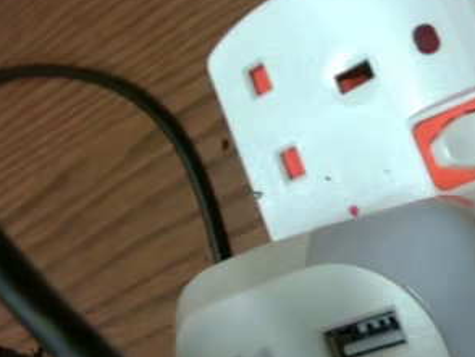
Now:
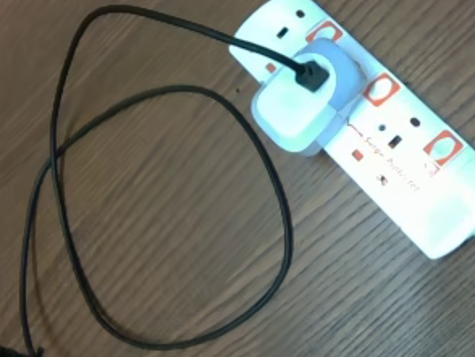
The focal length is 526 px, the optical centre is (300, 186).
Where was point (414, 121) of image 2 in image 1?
out of view
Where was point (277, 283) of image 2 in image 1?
out of view
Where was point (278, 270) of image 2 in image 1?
out of view
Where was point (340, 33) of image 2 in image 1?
out of view
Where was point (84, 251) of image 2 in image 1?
out of view
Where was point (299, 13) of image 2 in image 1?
[424, 38]
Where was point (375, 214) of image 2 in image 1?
out of view
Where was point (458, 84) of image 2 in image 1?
out of view
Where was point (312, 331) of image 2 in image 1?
out of view
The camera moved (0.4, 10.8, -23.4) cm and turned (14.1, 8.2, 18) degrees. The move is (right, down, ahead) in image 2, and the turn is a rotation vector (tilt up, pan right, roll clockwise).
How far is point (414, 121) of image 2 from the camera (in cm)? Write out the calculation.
Match in image 1: out of view, so can't triangulate
Depth by eye ≈ 32.3 cm
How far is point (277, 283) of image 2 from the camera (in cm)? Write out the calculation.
Match in image 1: out of view, so can't triangulate
Depth by eye ≈ 36.8 cm
